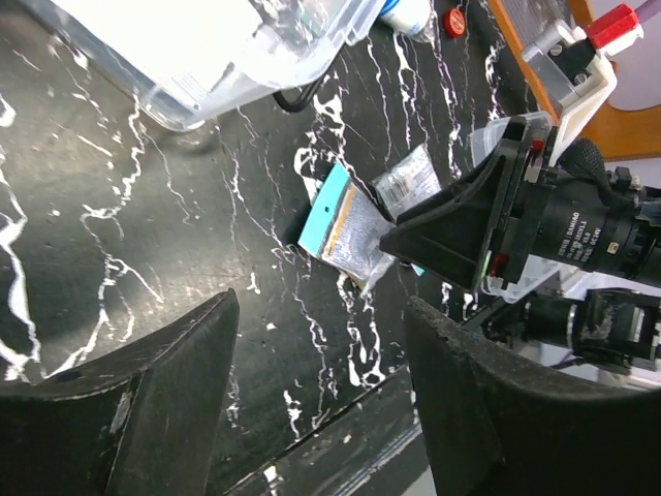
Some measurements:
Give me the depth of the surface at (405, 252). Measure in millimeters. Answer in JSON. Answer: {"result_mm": 298}
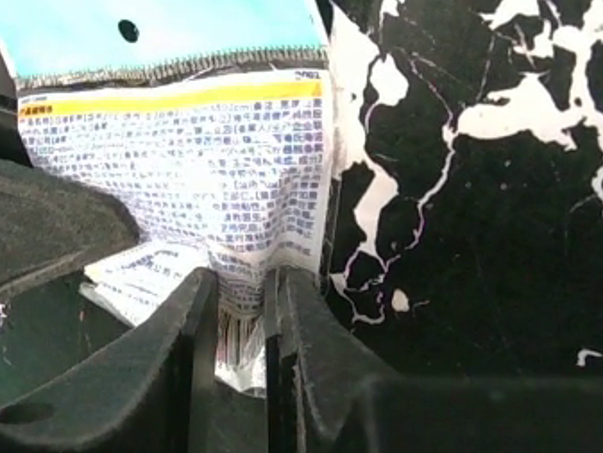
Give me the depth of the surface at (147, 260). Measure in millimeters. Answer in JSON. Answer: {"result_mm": 158}
